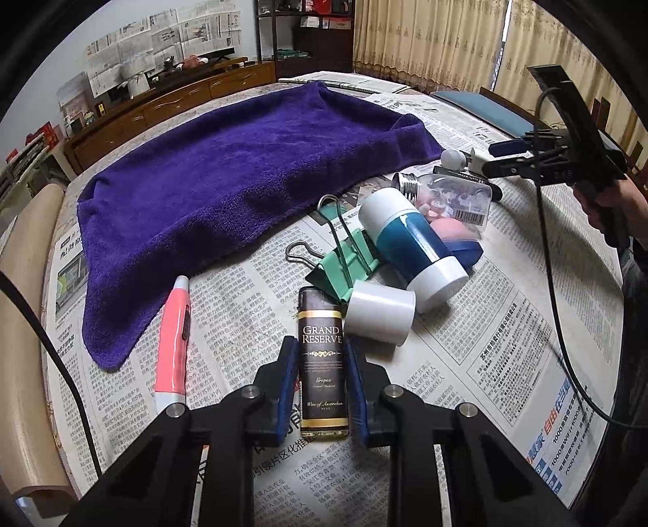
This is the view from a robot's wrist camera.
**So how far away from us is the newspaper-lined counter at (506,345) in this picture, in centimetres?**
about 12.5 cm

**How far is the purple towel at (242,170) away from the newspaper-lined counter at (506,345), in centimetres?**
about 25.7 cm

**Let me know the depth of the purple towel at (242,170). Answer in centimetres.**
about 21.1 cm

**The spot at (393,330) — depth, in centimetres?**
about 11.0 cm

**Need the closer of the spot at (309,485) and the spot at (473,156) to the camera.**
the spot at (309,485)

**depth of the spot at (414,214)
Answer in centimetres.**
about 13.4 cm

**Camera-to-spot at (225,116) range, in centimetres?**
about 25.7 cm

**How far does the spot at (156,334) lie from the point of view of this shot, in centimetres?**
about 13.1 cm

